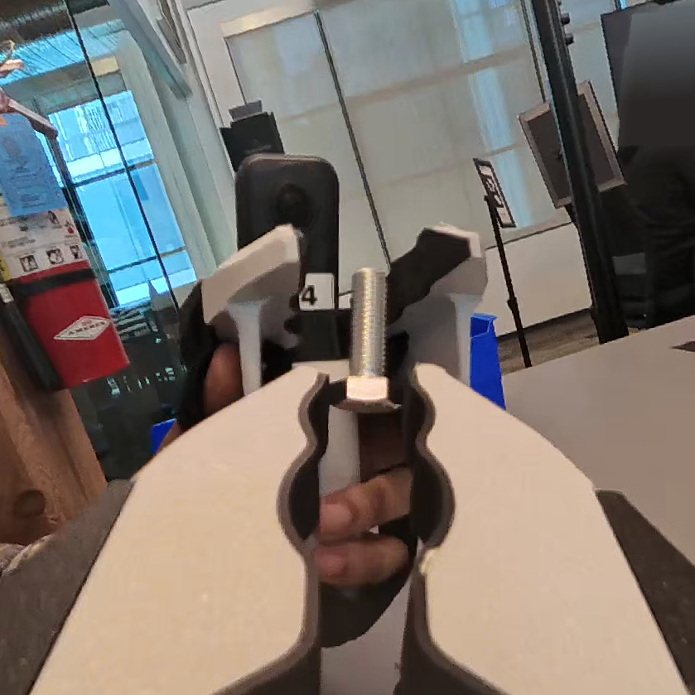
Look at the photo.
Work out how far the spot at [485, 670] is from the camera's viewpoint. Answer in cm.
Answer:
6
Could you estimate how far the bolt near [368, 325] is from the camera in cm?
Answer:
15
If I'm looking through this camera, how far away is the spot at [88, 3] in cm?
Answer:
413
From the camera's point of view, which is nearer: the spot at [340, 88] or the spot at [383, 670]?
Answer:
spot at [383, 670]
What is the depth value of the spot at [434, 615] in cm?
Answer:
7
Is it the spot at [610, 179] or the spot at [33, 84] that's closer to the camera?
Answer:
spot at [610, 179]
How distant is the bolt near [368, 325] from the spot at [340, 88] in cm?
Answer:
545
